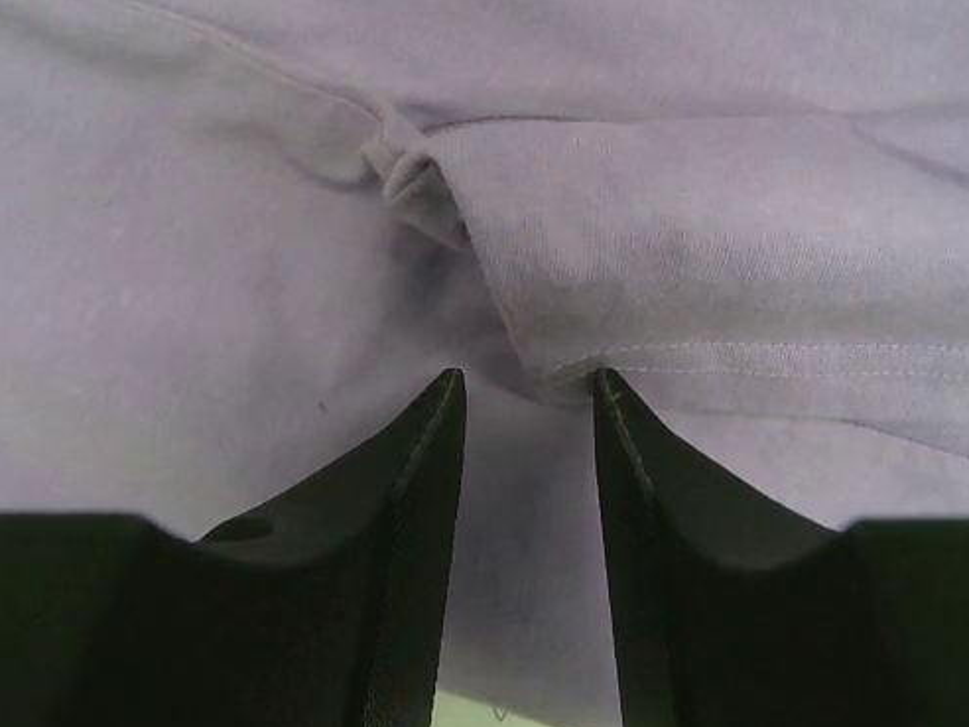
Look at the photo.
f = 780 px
- Along the gripper's axis, how far is the cloth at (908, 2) ahead of the jaws (cm)?
- approximately 6cm
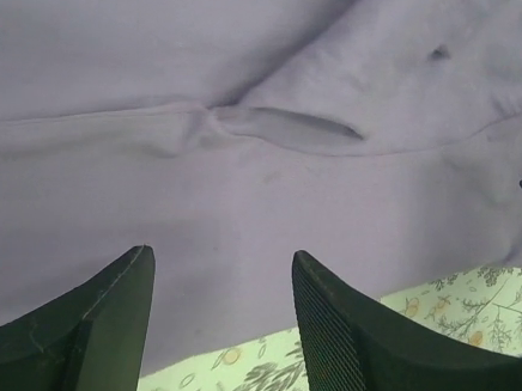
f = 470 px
- Along the gripper's axis, how far is the cloth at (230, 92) ahead of the jaws (cm)?
- approximately 8cm
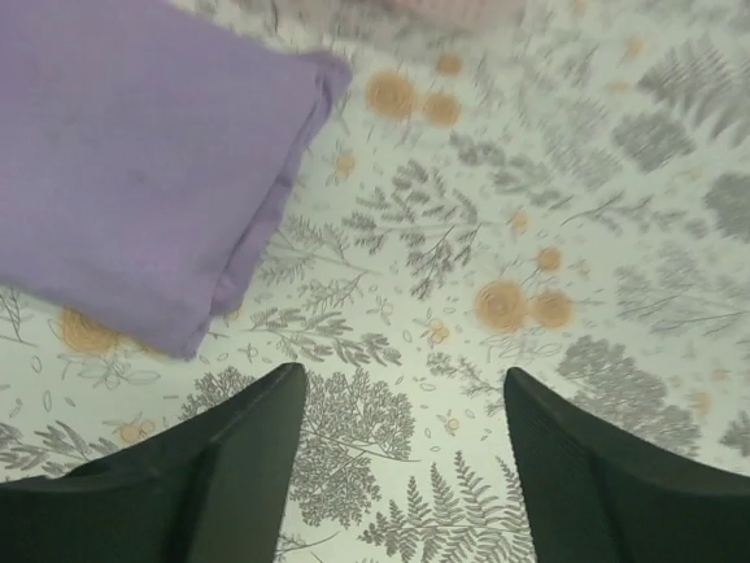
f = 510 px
- Along the gripper's axis, how far is the cloth at (157, 130) ahead of the jaws (cm)?
- approximately 22cm
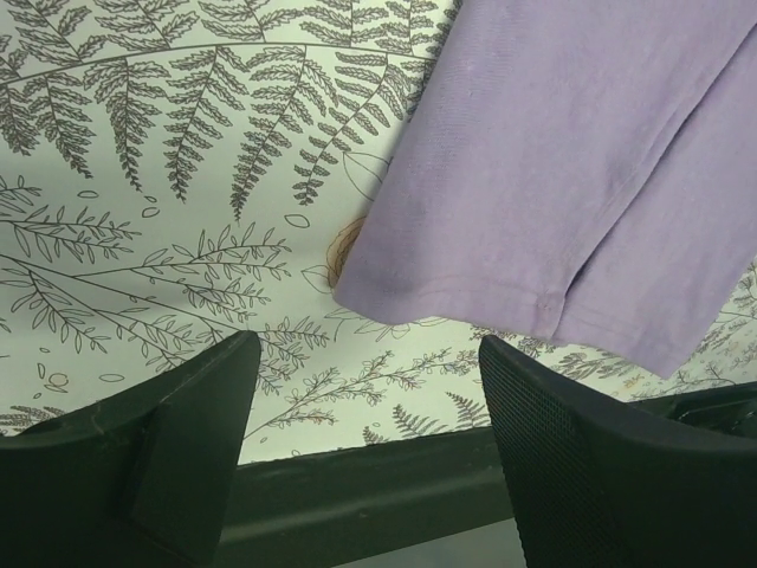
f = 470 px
- Along the gripper's axis, how far is the cloth at (556, 103) ahead of the jaws (cm)?
- approximately 8cm
